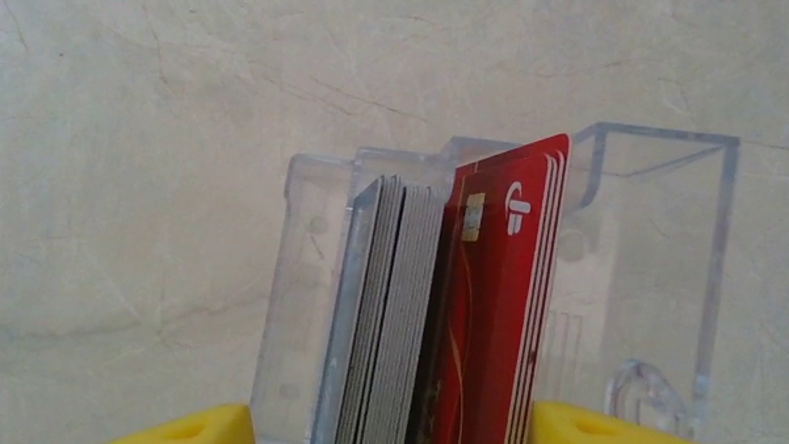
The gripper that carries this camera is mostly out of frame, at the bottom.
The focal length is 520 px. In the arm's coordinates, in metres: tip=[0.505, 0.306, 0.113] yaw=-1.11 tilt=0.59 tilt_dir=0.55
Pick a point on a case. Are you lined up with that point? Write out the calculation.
Case: pixel (628, 338)
Spot straight below the gripper: (391, 407)
Offset right in the picture: about 0.079 m
Offset up in the picture: about 0.011 m
Picture right, in the arm's axes = (cos(yaw), sin(yaw)) = (cos(-1.11), sin(-1.11)) = (0.445, -0.896)
Picture up, in the arm's axes = (-sin(yaw), cos(yaw)) = (0.896, 0.445)
Move = offset right * picture right + offset up * picture up = 0.079 * (0.445, -0.896) + 0.011 * (0.896, 0.445) = (0.045, -0.066) m
Target = tip + move = (0.505, 0.306) + (0.045, -0.066) = (0.550, 0.240) m
Distance to move = sqrt(0.045^2 + (-0.066)^2) = 0.080 m
Lined up (within 0.02 m)? 0.080 >= 0.02, so no
